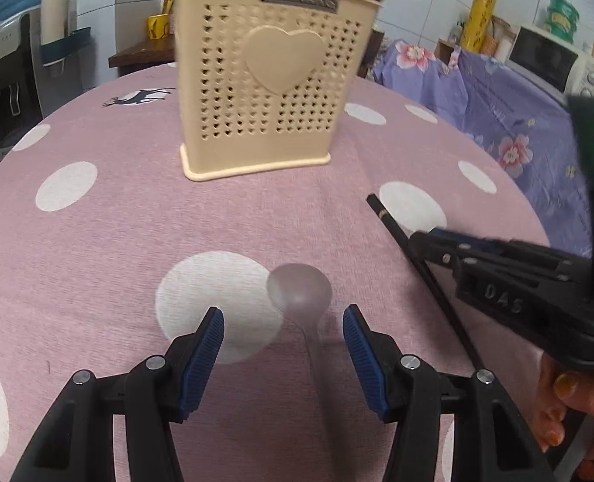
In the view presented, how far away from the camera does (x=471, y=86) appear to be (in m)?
0.759

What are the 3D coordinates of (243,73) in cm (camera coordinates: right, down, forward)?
(-3.2, -10.7, 14.4)

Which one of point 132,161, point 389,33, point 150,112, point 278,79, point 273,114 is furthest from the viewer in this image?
point 389,33

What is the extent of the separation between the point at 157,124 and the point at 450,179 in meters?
0.347

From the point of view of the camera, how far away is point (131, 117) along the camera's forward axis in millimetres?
256

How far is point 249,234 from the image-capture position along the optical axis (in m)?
0.173

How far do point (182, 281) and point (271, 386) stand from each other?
0.076 meters

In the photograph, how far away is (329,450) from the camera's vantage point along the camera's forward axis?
9.8 centimetres

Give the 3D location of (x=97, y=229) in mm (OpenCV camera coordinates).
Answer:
(-140, -9, 151)

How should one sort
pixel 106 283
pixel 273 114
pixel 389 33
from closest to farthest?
pixel 106 283, pixel 273 114, pixel 389 33

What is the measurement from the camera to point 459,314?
16.0 cm

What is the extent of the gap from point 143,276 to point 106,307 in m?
0.030

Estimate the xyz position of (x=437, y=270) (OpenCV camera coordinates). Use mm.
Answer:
(107, 22, 183)

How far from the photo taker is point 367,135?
305 mm

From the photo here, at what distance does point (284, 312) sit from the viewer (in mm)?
142

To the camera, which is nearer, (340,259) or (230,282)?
(230,282)

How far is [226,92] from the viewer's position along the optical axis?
0.152 metres

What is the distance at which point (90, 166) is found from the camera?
0.190 m

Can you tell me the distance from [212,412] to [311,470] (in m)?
0.054

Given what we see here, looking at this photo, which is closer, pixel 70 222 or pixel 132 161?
pixel 70 222

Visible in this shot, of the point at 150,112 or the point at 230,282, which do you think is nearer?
the point at 230,282

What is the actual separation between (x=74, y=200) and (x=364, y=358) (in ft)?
0.760

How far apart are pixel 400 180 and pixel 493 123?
2.640 ft
